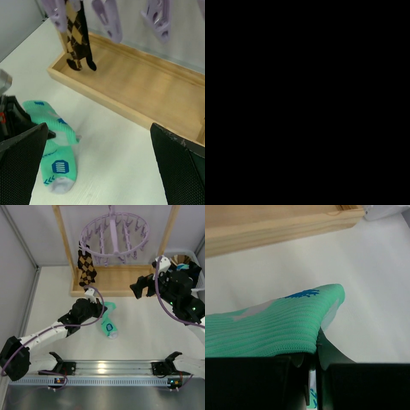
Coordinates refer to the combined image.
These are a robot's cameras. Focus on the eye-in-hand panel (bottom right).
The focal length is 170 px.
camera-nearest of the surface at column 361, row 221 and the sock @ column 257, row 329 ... The sock @ column 257, row 329
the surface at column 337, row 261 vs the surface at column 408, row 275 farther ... The surface at column 408, row 275
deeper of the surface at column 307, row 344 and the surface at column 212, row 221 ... The surface at column 212, row 221
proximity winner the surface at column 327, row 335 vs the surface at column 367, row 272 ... The surface at column 327, row 335
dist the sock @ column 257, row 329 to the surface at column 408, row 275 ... 529 mm
